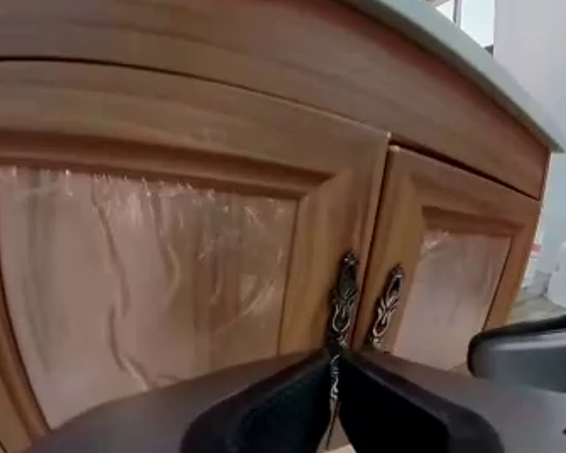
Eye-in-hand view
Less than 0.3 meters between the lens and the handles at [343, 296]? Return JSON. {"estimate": true}
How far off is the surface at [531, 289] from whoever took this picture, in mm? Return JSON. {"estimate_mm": 1203}
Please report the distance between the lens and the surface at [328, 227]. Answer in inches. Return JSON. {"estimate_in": 6.0}
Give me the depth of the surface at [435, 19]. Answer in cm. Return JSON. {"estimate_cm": 12.0}
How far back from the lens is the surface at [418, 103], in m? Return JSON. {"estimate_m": 0.149}
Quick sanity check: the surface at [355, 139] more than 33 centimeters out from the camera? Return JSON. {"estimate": false}
